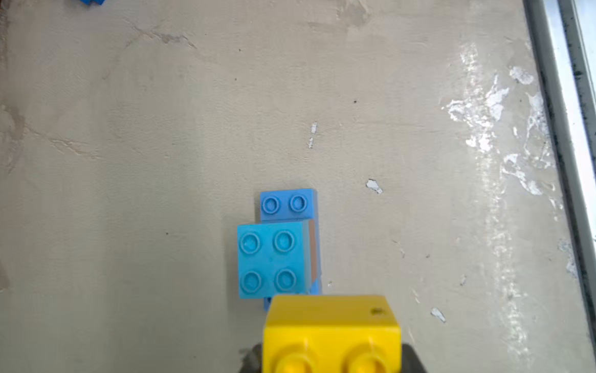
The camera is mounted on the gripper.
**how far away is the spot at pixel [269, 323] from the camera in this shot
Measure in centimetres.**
7.8 centimetres from the camera.

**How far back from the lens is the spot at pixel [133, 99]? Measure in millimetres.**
Roughly 239 millimetres from the viewpoint.

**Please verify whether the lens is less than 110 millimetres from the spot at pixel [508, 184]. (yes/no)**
No.

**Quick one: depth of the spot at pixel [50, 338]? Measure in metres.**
Depth: 0.241 metres.

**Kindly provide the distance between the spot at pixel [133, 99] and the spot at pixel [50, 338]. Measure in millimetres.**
roughly 151 millimetres

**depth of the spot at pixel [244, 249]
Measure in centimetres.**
Roughly 16.0 centimetres from the viewpoint.

